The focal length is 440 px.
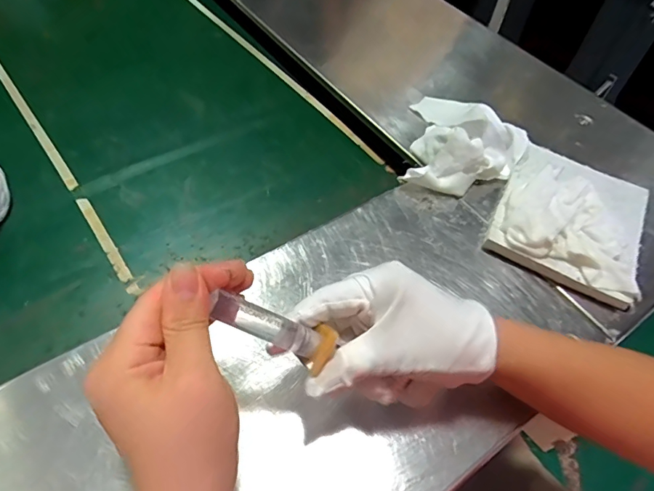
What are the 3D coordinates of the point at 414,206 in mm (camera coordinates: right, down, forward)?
(88, -39, 446)

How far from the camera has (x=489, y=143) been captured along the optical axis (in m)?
0.460

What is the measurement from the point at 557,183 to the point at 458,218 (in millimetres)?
102

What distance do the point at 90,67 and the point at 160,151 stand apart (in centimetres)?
22.6

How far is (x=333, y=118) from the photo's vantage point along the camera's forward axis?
1.885ft

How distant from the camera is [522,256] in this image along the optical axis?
0.397 m

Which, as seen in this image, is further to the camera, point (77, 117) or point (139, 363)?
point (77, 117)

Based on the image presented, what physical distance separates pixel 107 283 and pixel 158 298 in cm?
22.0

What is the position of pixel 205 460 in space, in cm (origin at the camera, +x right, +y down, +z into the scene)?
(-5.6, 9.9, 20.4)

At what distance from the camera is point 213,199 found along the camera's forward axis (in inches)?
18.65

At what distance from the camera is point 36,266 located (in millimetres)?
416

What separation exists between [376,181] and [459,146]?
0.107 meters

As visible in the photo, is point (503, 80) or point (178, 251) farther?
point (503, 80)

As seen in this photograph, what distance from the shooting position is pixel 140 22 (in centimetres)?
69.2

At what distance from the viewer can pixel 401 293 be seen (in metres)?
0.263

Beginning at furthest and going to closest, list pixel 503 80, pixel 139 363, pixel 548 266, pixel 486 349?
pixel 503 80 > pixel 548 266 > pixel 486 349 > pixel 139 363

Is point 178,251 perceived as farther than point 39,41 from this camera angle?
No

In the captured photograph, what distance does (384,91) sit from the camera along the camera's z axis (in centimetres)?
55.5

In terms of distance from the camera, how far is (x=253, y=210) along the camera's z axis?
46.7 centimetres

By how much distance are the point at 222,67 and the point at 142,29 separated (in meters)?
0.178

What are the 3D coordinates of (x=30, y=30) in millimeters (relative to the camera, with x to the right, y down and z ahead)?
(-464, -337, 693)

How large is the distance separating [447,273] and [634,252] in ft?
0.566

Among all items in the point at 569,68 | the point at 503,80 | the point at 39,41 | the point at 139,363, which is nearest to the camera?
the point at 139,363
